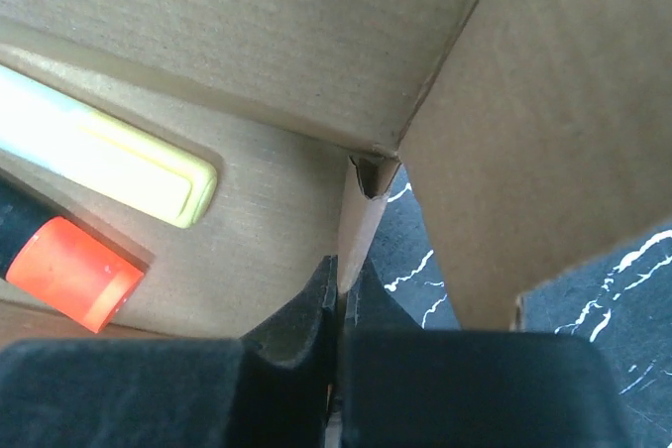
The estimated width of the orange cap located at (x=66, y=269) is 1 inch.
The real-world distance between the orange cap located at (x=66, y=269) and the yellow highlighter located at (x=14, y=113) is approximately 2 inches.
